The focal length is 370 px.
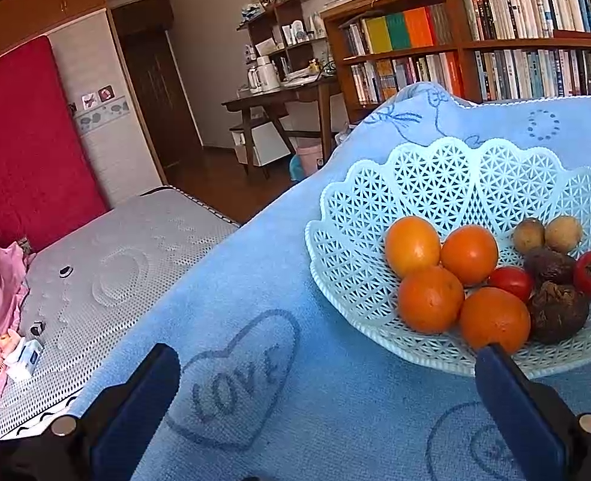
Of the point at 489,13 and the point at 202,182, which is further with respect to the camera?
the point at 202,182

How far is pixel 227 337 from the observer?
0.178 m

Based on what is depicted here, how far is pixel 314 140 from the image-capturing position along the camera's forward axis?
2.879 m

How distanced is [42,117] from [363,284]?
331.4cm

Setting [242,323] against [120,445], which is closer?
[120,445]

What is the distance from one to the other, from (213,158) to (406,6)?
11.091 feet

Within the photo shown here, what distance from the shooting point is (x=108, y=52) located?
2867 mm

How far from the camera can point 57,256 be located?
1.776 metres

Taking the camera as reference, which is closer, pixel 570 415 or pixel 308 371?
pixel 570 415

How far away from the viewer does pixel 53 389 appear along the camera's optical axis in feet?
2.590

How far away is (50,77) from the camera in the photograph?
2419mm

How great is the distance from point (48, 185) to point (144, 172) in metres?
0.996

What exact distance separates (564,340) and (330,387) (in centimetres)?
13.0

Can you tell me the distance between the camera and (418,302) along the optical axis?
0.609 feet

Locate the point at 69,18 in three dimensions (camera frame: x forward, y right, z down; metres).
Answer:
(2.471, -2.125, -2.025)

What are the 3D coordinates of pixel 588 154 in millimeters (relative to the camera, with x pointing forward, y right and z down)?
(312, 328, -100)

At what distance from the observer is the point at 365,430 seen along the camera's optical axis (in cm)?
15.9

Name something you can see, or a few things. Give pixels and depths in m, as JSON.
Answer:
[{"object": "pale green lattice basket", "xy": [449, 175], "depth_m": 0.278}, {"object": "bed", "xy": [119, 265], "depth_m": 1.376}, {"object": "blue towel-covered table", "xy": [329, 451], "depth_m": 0.151}]
